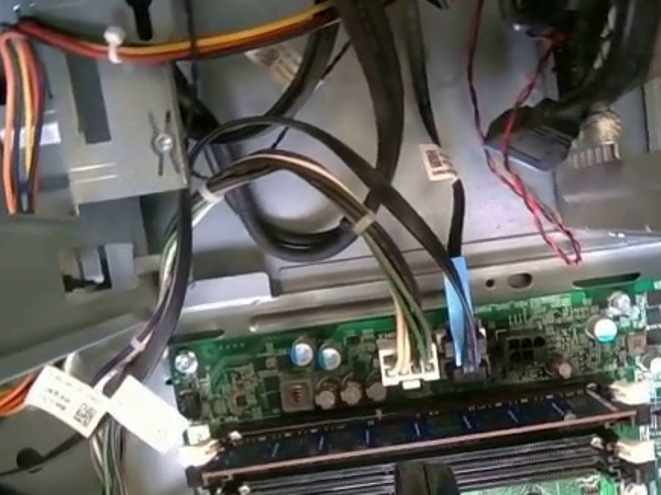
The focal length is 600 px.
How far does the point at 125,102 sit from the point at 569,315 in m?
0.159

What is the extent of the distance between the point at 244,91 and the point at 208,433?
12.5 centimetres

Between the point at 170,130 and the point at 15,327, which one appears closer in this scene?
the point at 15,327

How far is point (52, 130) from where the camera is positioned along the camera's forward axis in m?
0.221

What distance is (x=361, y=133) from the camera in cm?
22.0

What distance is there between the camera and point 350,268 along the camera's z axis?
8.80 inches

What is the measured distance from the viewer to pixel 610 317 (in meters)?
0.206

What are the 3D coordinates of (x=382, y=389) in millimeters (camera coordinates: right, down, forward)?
(18, 48, 200)

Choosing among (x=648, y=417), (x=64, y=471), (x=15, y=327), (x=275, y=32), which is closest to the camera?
(x=15, y=327)

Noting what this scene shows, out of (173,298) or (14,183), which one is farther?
(14,183)

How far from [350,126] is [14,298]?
126 mm

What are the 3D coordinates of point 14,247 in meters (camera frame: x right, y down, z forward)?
(-0.072, 0.000, 0.144)

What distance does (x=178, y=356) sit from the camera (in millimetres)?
216

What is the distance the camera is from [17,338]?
5.28 inches

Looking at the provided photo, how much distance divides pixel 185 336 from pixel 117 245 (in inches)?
1.60

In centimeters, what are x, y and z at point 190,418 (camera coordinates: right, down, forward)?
(-5.0, 6.2, 21.6)

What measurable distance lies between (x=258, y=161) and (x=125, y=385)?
83 millimetres

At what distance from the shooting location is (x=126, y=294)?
20.0 centimetres

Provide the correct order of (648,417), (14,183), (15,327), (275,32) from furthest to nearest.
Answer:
(14,183)
(648,417)
(275,32)
(15,327)

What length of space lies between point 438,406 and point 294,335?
0.057 m

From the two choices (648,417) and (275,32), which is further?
(648,417)

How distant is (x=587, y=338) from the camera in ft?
0.680

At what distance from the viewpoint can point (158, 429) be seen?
19.0 centimetres
